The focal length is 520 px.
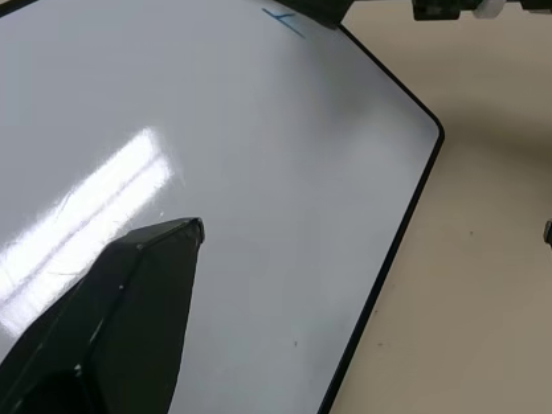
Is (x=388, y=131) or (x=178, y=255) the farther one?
(x=388, y=131)

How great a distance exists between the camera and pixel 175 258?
88mm

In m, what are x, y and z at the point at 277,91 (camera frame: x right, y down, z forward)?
(0.001, -0.056, 0.256)

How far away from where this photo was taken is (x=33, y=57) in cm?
19.6

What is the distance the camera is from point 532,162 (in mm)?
317

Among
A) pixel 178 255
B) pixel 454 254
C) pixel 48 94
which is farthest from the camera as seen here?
pixel 454 254

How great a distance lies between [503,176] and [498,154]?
0.022 m

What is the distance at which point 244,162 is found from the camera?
229 millimetres

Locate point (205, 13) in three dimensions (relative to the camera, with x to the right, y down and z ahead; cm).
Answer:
(-3.3, -9.2, 25.1)

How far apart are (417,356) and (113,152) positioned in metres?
0.151

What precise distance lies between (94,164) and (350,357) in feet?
0.414

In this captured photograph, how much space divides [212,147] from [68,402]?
16.8 centimetres

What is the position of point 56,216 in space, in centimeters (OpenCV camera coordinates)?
(-7.0, 0.3, 17.7)

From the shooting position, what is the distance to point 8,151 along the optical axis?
17.8 centimetres

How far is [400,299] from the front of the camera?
0.246 metres

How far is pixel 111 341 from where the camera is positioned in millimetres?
66

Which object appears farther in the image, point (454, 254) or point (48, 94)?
point (454, 254)

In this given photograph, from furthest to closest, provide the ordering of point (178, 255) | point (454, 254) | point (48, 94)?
1. point (454, 254)
2. point (48, 94)
3. point (178, 255)

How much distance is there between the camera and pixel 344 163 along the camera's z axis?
261mm

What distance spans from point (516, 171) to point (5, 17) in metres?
0.277

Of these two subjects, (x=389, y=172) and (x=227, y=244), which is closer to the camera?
(x=227, y=244)

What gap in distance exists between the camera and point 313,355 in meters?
0.208

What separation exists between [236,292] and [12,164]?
87mm
